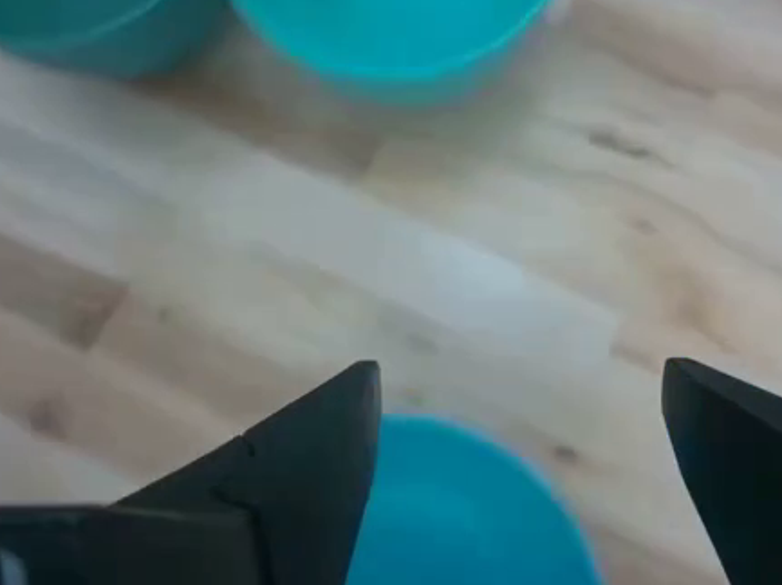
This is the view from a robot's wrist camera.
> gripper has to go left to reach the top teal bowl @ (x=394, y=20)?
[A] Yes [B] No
A
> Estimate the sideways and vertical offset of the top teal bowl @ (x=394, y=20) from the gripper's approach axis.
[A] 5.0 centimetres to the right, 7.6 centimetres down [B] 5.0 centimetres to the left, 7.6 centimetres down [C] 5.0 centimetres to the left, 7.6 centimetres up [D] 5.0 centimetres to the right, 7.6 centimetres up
C
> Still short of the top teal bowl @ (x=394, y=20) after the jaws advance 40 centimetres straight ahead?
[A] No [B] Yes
A
